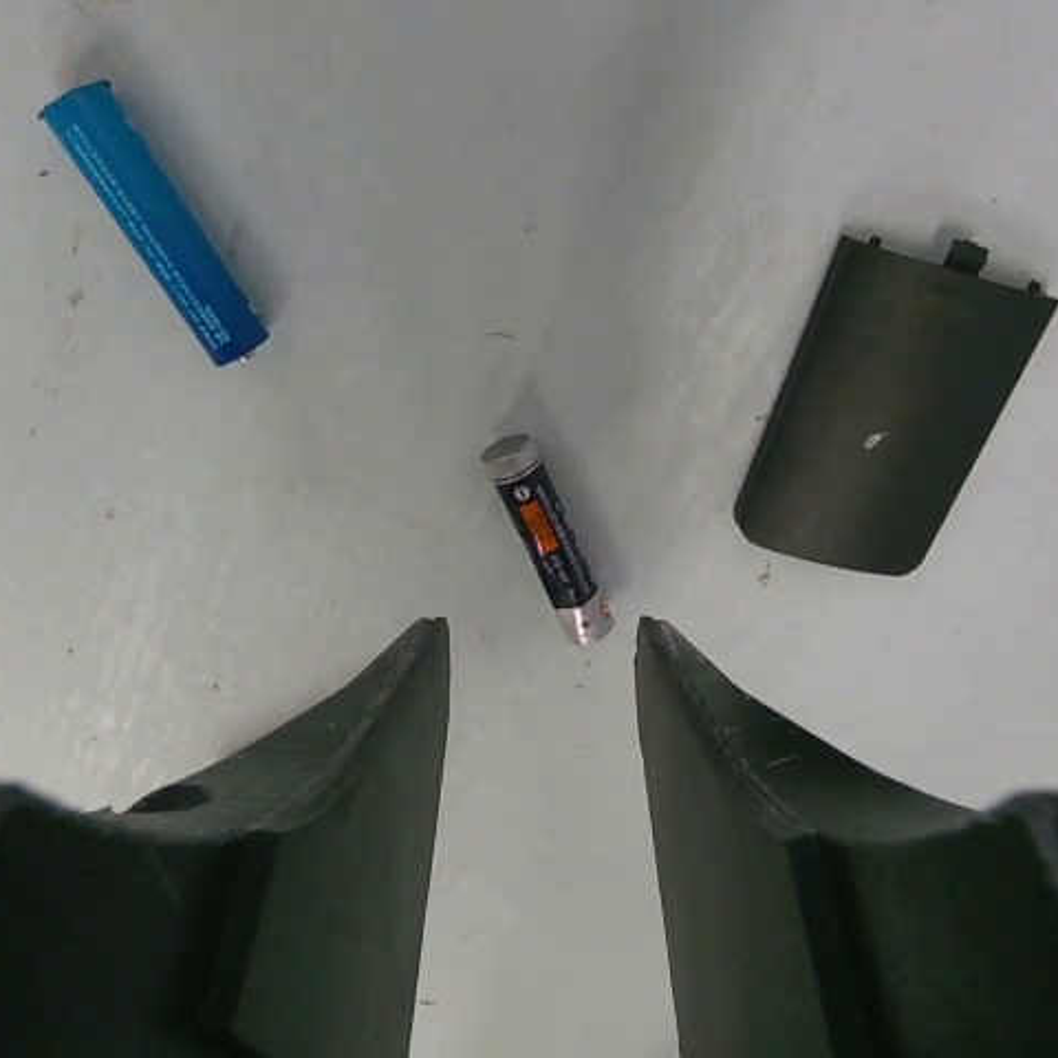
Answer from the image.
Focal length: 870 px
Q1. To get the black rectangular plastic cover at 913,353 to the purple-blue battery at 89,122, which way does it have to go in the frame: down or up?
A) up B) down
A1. A)

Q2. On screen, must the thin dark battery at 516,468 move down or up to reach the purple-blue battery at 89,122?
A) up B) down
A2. A)

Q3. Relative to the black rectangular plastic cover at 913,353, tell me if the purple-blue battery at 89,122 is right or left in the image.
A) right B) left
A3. B)

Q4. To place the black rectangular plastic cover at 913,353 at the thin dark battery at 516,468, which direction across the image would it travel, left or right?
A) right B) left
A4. B)

